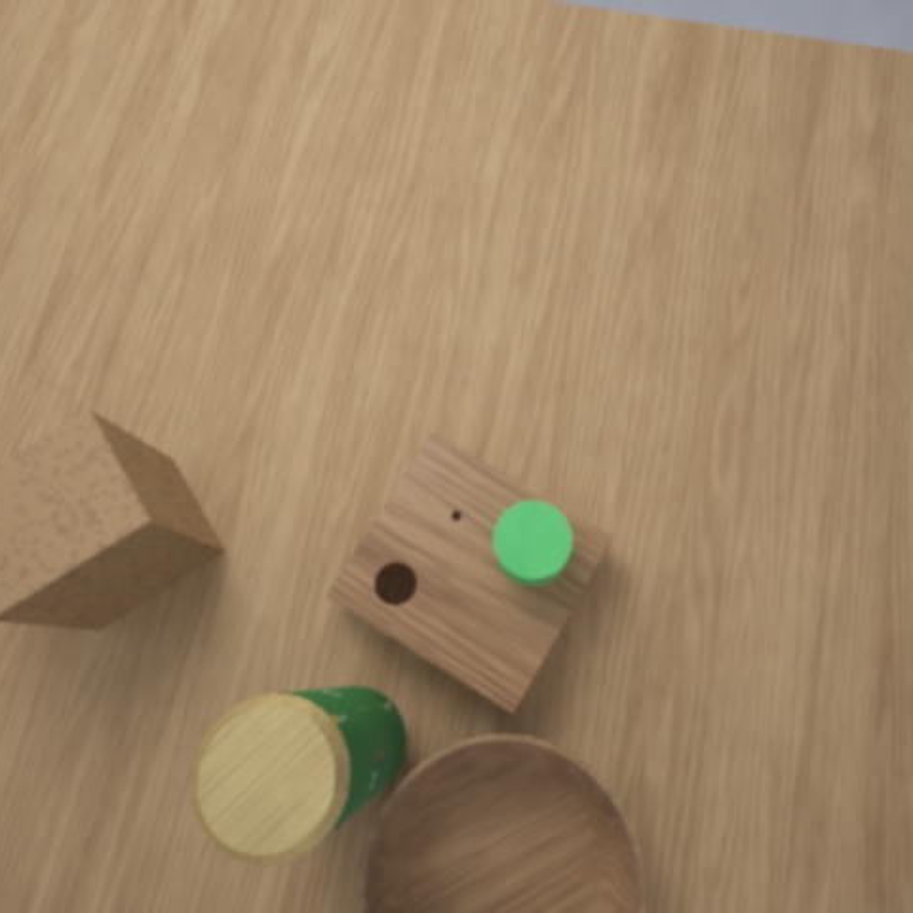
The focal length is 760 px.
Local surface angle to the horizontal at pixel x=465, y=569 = 0°
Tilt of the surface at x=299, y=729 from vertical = 90°
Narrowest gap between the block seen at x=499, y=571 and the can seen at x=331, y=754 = 0.03 metres
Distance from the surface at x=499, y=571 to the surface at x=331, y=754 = 0.14 metres
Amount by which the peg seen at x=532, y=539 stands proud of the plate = 0.03 metres
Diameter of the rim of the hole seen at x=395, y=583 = 0.02 metres
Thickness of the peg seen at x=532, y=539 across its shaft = 0.04 metres
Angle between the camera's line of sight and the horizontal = 73°
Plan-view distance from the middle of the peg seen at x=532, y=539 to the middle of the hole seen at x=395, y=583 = 0.07 metres
